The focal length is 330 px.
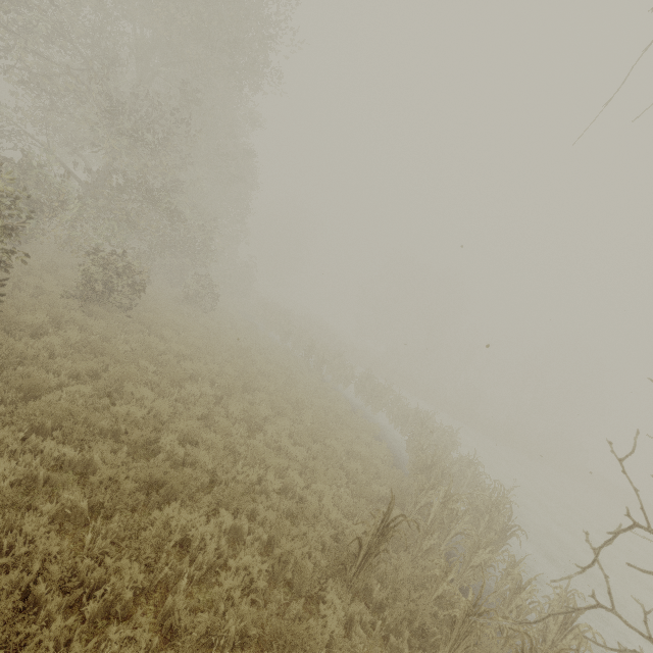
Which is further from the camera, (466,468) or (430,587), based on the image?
(466,468)

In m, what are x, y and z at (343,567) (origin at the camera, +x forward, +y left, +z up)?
(5.72, -0.30, -4.23)

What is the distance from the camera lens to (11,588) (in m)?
3.40

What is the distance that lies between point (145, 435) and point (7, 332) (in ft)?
14.8

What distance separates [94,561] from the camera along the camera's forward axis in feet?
13.8

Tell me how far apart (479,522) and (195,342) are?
11560mm

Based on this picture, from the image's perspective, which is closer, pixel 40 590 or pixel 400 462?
pixel 40 590

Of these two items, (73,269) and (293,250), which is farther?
(293,250)

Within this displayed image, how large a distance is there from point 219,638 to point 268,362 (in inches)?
493

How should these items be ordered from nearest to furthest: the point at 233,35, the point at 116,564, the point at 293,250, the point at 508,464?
the point at 116,564, the point at 233,35, the point at 508,464, the point at 293,250

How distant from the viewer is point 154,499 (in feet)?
17.3

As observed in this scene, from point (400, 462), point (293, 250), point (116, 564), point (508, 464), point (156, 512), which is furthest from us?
point (293, 250)

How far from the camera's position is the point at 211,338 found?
14.3 metres

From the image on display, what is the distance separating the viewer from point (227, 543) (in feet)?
18.3

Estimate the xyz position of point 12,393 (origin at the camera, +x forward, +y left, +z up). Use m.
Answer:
(5.89, 5.66, -1.20)

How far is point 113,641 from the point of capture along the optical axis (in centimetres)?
338

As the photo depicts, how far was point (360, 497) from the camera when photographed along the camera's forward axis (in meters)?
8.50

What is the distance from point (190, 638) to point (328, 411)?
10836mm

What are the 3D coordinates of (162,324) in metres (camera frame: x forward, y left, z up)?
(13.44, 6.74, 0.06)

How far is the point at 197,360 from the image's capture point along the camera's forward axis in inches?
454
